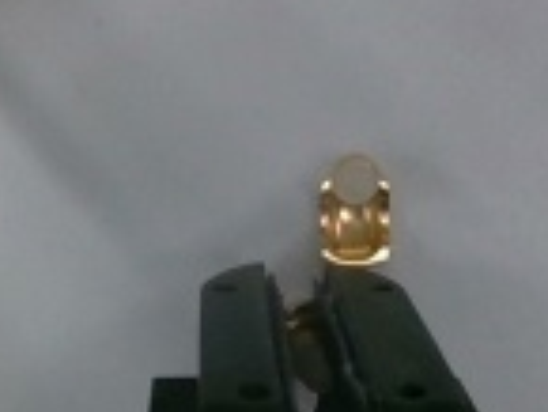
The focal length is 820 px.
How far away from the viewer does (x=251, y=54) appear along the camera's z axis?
11.3 centimetres

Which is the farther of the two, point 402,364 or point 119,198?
point 119,198

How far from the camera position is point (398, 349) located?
8.1 centimetres

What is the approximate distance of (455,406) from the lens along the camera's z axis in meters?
0.074

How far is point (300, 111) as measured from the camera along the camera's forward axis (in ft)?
0.371

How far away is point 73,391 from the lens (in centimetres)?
11.5

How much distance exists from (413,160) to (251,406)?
0.050 m

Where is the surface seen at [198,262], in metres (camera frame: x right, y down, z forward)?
(-0.011, 0.008, 0.114)

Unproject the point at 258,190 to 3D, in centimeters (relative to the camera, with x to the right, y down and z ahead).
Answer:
(-0.2, -0.2, 11.4)

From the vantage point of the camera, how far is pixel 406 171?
0.113 metres

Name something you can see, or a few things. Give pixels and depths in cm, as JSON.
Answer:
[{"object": "tiny clip", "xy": [353, 217], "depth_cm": 11.2}]

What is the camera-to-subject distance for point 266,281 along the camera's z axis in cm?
10.6

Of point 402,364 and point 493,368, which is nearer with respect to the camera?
point 402,364

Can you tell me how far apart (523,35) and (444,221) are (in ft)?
0.085

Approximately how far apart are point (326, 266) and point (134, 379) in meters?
0.032

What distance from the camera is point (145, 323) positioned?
114mm

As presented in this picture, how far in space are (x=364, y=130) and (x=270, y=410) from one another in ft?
0.164
